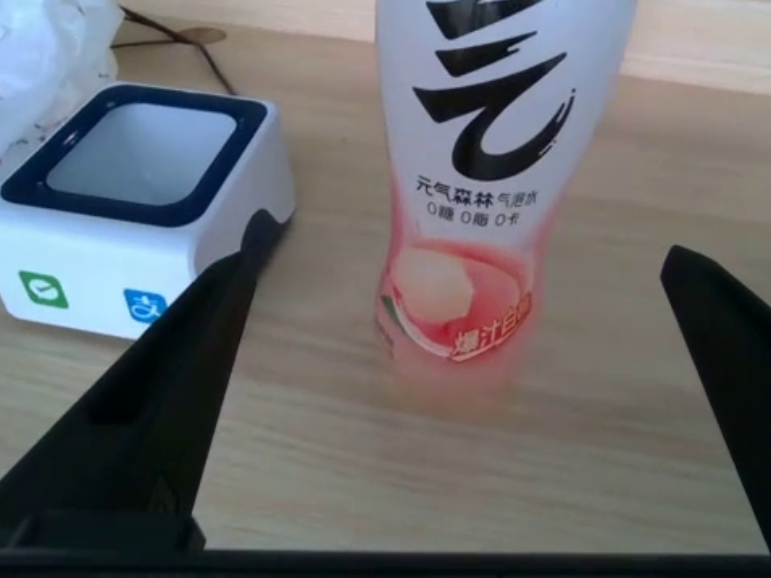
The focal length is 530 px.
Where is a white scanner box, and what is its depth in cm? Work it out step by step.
Location: (129, 201)
Opposite edges: (3, 301), (267, 101)
Span in the image = √((267 − 3)² + (301 − 101)²) = 331 px
Real span ≈ 14.5 cm
Distance from the camera = focal length × real span ÷ span in the image = 530 × 14.5 ÷ 331 = 23.2 cm
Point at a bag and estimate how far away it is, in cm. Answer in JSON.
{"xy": [12, 58], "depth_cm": 37.8}
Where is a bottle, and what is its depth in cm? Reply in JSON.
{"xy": [499, 67], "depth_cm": 11.6}
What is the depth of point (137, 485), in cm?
7.0
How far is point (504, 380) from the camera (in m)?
0.235
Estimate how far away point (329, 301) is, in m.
0.262
